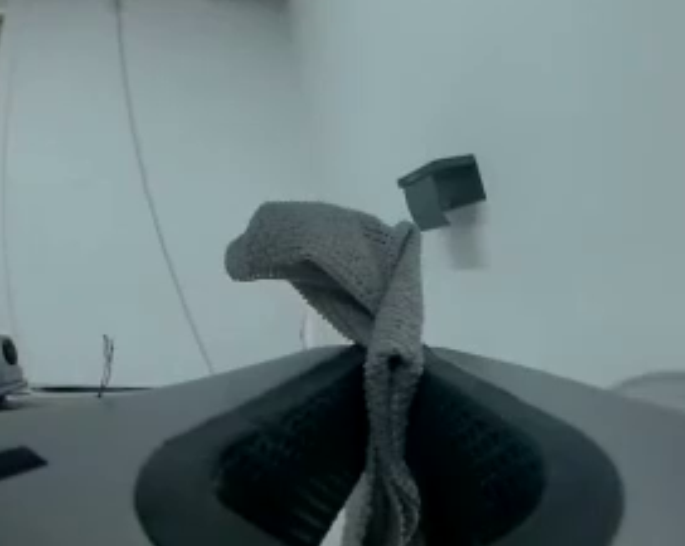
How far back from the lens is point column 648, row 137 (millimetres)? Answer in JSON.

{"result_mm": 425}

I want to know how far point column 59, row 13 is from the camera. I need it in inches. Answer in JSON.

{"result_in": 63.6}

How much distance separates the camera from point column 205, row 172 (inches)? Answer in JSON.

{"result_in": 72.6}

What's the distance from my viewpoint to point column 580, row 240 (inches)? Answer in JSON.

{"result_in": 23.5}

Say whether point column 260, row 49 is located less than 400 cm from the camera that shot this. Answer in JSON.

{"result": true}

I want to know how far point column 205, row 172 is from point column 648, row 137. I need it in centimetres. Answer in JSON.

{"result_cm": 184.8}

